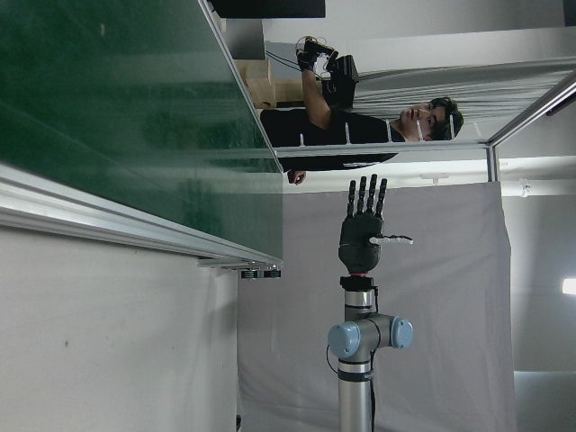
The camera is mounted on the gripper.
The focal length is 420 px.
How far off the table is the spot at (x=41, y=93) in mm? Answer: 0 millimeters
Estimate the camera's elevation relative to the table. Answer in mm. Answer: 139 millimeters
